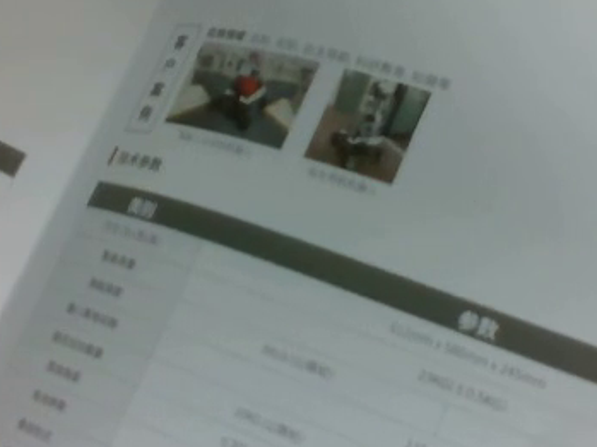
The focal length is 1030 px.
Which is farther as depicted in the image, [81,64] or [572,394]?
[81,64]

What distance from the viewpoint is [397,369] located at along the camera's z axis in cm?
22.7

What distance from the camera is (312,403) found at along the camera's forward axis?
0.756 feet

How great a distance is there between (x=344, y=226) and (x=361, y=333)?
0.027 metres

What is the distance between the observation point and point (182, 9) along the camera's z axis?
0.292 metres

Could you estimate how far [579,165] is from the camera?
0.770 ft

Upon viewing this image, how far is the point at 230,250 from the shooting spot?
25.2 cm

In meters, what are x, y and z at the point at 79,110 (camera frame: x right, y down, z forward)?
(-0.061, -0.031, 0.290)

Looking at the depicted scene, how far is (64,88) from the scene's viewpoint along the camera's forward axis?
0.965 ft

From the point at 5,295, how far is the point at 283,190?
80 mm

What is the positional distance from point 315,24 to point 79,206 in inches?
3.10

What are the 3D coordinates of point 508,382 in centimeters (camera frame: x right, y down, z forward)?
(4.5, 3.4, 21.9)

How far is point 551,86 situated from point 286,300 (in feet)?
0.261

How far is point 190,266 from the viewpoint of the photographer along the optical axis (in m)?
0.255

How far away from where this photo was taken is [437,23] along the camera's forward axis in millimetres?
260

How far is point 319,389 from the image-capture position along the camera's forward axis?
0.231 metres

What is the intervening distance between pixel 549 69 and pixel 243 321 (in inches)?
3.67

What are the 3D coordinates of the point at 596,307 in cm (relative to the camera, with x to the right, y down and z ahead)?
(6.3, 1.8, 22.1)

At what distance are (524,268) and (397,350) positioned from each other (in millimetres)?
33
